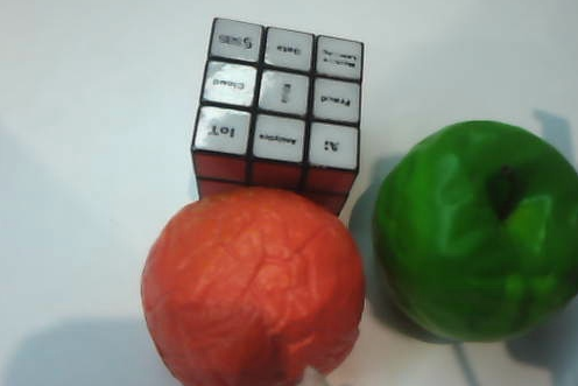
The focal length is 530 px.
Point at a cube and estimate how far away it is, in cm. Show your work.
Location: (280, 102)
Edge pixels: (199, 106), (359, 125)
Size in the image = sqrt((359 - 199)**2 + (125 - 106)**2) = 161 px
Real size ~ 5.5 cm
Distance from the camera = focal length * real size / size in the image = 530 * 5.5 / 161 = 18.1 cm
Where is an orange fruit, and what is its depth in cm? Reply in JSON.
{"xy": [254, 276], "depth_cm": 14.7}
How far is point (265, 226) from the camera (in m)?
0.154
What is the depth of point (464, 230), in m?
0.168
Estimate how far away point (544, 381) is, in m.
0.227
